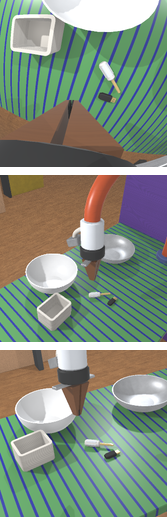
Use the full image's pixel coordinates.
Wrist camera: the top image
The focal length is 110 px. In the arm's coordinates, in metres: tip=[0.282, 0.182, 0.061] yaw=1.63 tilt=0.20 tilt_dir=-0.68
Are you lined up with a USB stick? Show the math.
USB stick: pixel (106, 97)
Going straight down, the gripper lands at: (84, 70)
Error right in the image ≈ 0.055 m
Error up in the image ≈ -0.059 m
Image right, in the arm's axes = (cos(yaw), sin(yaw)) = (cos(1.63), sin(1.63)) = (-0.059, 0.998)
Image up, in the arm's axes = (-sin(yaw), cos(yaw)) = (-0.998, -0.059)
Move = error right × image right + error up × image up = 0.055 × (-0.059, 0.998) + (-0.059) × (-0.998, -0.059) = (0.056, 0.058) m
Goal = tip + move = (0.282, 0.182) + (0.056, 0.058) = (0.338, 0.240) m
Distance to move = √(0.056² + 0.058²) = 0.081 m
Lined up (within 0.02 m)? 0.081 ≥ 0.02, so no
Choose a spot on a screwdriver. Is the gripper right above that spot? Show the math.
Screwdriver: pixel (108, 74)
Going straight down, the gripper lands at: (84, 70)
Error right in the image ≈ 0.052 m
Error up in the image ≈ 0.002 m
Image right, in the arm's axes = (cos(yaw), sin(yaw)) = (cos(1.63), sin(1.63)) = (-0.059, 0.998)
Image up, in the arm's axes = (-sin(yaw), cos(yaw)) = (-0.998, -0.059)
Move = error right × image right + error up × image up = 0.052 × (-0.059, 0.998) + 0.002 × (-0.998, -0.059) = (-0.005, 0.052) m
Goal = tip + move = (0.282, 0.182) + (-0.005, 0.052) = (0.277, 0.234) m
Distance to move = √((-0.005)² + 0.052²) = 0.052 m
Lined up (within 0.02 m)? 0.052 ≥ 0.02, so no
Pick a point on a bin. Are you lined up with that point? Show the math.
Bin: pixel (36, 34)
Going straight down, the gripper lands at: (84, 70)
Error right in the image ≈ -0.108 m
Error up in the image ≈ 0.089 m
Image right, in the arm's axes = (cos(yaw), sin(yaw)) = (cos(1.63), sin(1.63)) = (-0.059, 0.998)
Image up, in the arm's axes = (-sin(yaw), cos(yaw)) = (-0.998, -0.059)
Move = error right × image right + error up × image up = -0.108 × (-0.059, 0.998) + 0.089 × (-0.998, -0.059) = (-0.082, -0.113) m
Goal = tip + move = (0.282, 0.182) + (-0.082, -0.113) = (0.200, 0.069) m
Distance to move = √((-0.082)² + (-0.113)²) = 0.140 m
Lined up (within 0.02 m)? 0.140 ≥ 0.02, so no
